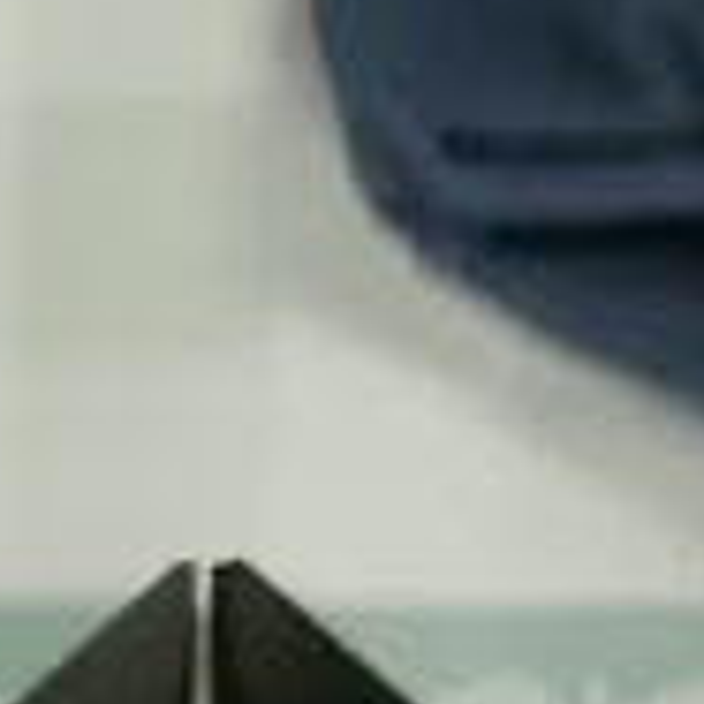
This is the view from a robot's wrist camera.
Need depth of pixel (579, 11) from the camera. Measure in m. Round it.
0.27 m
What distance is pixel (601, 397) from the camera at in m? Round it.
0.30 m
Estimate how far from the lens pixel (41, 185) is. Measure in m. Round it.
0.27 m
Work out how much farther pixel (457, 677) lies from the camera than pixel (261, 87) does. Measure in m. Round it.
0.04 m
